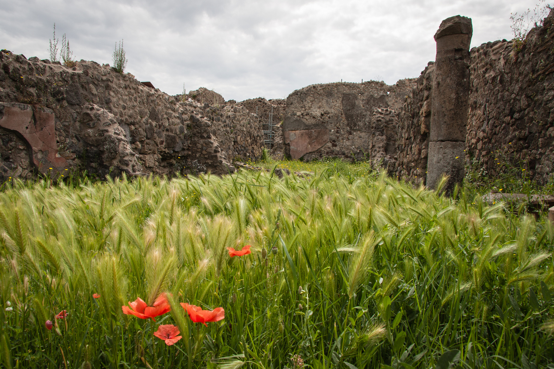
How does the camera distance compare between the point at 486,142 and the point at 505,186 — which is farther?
the point at 486,142

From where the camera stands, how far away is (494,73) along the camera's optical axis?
5.56 meters

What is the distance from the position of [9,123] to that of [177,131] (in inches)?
115

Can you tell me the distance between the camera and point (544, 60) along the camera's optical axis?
4.40 metres

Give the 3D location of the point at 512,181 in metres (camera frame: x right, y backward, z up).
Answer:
(3.48, -4.16, 0.04)

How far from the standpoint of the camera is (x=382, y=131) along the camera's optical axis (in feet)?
31.4

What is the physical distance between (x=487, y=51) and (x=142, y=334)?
25.1 ft

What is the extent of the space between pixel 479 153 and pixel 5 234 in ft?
23.5

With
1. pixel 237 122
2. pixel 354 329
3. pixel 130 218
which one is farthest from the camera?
pixel 237 122

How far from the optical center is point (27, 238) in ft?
2.49

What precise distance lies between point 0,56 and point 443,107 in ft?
19.6

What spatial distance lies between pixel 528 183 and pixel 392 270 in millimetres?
4086

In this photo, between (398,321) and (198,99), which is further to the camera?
(198,99)

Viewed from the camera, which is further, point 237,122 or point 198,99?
point 198,99

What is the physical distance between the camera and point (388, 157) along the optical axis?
7820 mm

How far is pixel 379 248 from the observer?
2.84ft

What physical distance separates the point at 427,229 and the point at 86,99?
5108 mm

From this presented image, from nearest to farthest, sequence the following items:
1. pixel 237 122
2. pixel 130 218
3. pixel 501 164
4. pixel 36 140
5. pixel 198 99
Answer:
pixel 130 218 → pixel 36 140 → pixel 501 164 → pixel 237 122 → pixel 198 99

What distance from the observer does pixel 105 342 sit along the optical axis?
1.85 feet

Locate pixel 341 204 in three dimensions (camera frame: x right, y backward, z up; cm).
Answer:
(29, -125, -9)

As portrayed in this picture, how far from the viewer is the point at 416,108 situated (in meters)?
5.83

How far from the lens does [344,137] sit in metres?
15.4

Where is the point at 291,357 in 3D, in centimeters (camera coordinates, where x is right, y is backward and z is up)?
(3, -55, -34)
